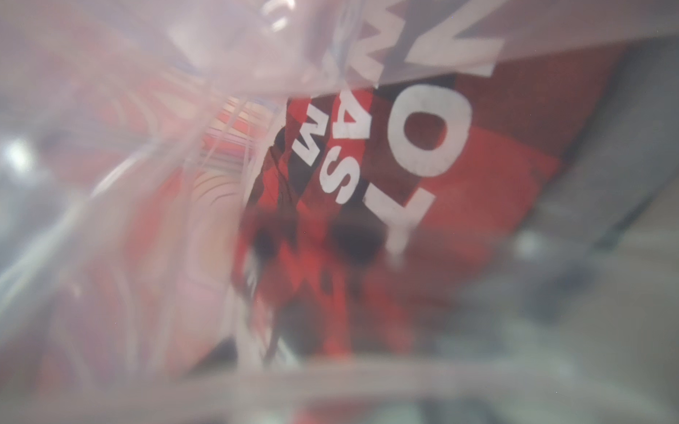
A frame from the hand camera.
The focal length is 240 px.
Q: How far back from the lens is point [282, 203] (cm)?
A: 21.3
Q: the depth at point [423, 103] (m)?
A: 0.111
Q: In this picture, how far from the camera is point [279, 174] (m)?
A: 0.222
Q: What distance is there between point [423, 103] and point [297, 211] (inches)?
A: 4.7
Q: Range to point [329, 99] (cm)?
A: 17.1
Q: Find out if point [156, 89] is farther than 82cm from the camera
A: Nope.
